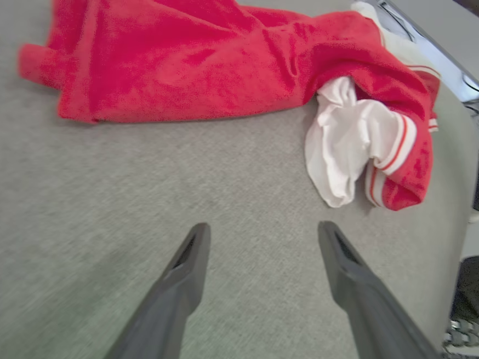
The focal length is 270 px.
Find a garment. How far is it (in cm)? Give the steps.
Position in the image: (191, 61)
Edges: (60, 91), (433, 109)
Size in the image = sqrt((433 - 60)^2 + (109 - 91)^2) = 373 px
True size: about 26.4 cm
Distance = focal length * true size / size in the image = 270 * 26.4 / 373 = 19.1 cm
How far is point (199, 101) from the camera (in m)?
0.185
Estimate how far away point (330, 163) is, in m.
0.215
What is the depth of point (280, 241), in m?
0.187
